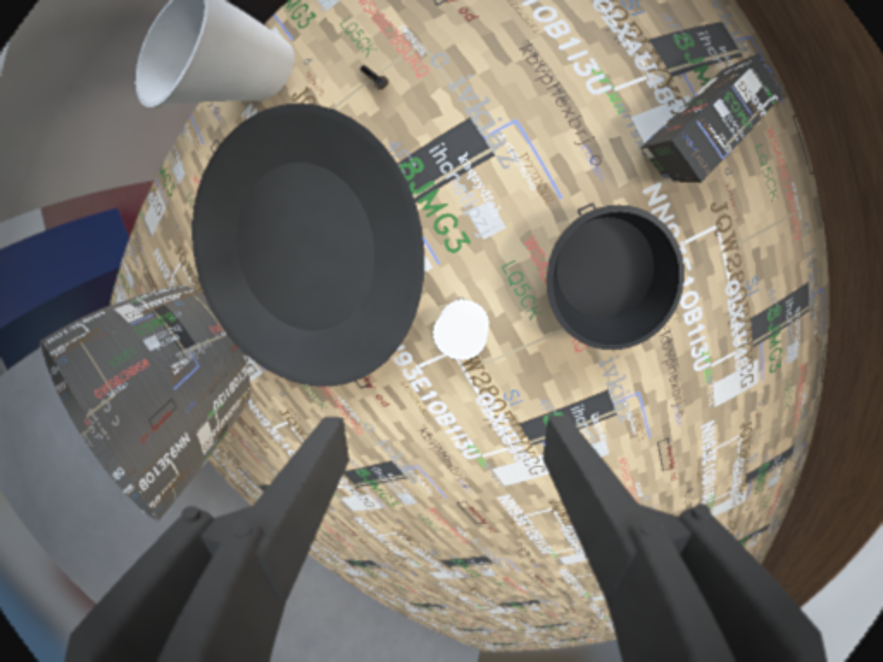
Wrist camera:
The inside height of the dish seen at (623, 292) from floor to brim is 29 mm.
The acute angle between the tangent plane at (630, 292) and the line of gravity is 90 deg.
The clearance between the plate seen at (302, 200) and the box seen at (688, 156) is 153 mm.
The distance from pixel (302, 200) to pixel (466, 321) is 158 mm.
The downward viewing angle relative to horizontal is 62 deg.
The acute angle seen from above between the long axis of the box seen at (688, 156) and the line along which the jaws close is 48 deg.
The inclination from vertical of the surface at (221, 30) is 7 deg.
